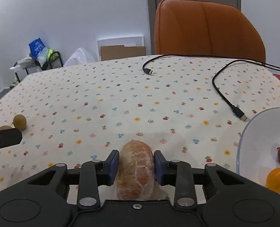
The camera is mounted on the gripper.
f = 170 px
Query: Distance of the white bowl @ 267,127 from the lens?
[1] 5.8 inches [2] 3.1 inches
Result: [1] 5.8 inches
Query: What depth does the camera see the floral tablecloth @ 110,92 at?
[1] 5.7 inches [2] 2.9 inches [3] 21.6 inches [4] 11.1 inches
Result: [4] 11.1 inches
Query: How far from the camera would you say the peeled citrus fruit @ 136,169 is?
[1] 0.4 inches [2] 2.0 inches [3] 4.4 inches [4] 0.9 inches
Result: [3] 4.4 inches
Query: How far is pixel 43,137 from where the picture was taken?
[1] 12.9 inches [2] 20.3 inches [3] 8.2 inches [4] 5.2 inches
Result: [3] 8.2 inches
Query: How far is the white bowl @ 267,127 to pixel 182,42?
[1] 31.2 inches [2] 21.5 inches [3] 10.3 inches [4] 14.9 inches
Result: [4] 14.9 inches
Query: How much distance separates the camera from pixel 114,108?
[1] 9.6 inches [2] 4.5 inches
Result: [1] 9.6 inches
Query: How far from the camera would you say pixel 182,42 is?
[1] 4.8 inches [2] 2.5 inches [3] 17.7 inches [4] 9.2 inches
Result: [3] 17.7 inches
